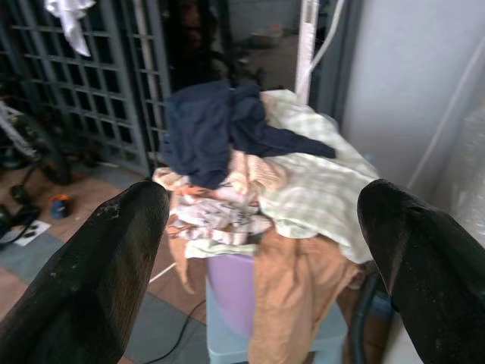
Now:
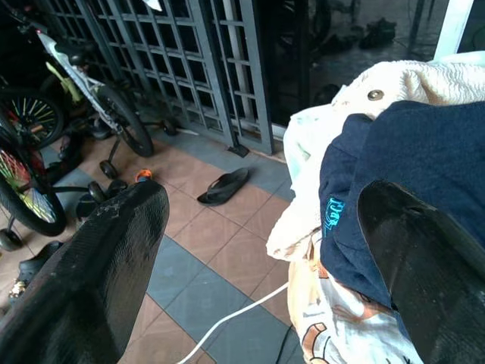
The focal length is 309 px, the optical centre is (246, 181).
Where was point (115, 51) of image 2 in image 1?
[38, 88]
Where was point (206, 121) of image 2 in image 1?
[125, 154]
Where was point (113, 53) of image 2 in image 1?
[35, 89]
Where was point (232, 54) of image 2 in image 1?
[150, 96]
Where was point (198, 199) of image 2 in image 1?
hidden
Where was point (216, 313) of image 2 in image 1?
hidden
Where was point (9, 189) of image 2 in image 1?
out of view
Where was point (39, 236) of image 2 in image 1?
out of view
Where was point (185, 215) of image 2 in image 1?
hidden
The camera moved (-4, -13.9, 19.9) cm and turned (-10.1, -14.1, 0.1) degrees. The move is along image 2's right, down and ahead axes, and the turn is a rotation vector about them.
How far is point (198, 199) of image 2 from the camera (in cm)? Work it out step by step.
In image 1: hidden, so can't triangulate
Depth: about 115.5 cm
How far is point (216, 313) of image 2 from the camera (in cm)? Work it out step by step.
In image 1: hidden, so can't triangulate
Depth: about 90.3 cm
